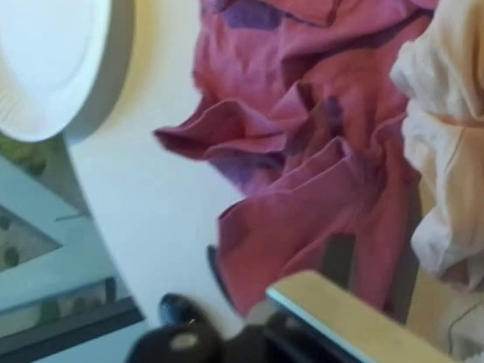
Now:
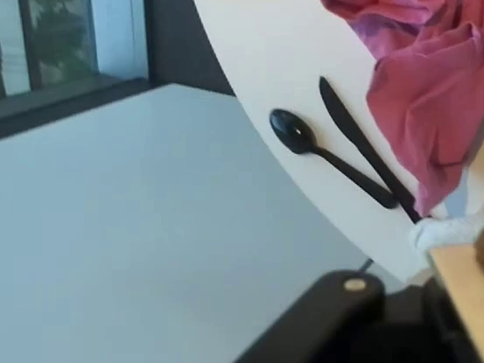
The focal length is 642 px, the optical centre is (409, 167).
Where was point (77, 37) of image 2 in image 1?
hidden
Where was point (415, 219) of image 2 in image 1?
out of view
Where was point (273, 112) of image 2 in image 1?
[165, 299]
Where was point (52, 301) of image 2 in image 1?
out of view
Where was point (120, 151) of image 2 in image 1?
out of view
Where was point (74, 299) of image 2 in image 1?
out of view
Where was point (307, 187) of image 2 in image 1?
out of view
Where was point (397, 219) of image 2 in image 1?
out of view
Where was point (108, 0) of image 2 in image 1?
hidden
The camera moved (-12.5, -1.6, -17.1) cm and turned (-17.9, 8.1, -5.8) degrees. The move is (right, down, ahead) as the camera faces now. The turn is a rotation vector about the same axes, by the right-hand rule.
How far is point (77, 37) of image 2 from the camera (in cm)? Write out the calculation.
Same point in image 1: hidden, so can't triangulate
Depth ≈ 192.3 cm
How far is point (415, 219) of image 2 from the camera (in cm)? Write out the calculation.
Same point in image 1: out of view, so can't triangulate
Depth ≈ 61.6 cm
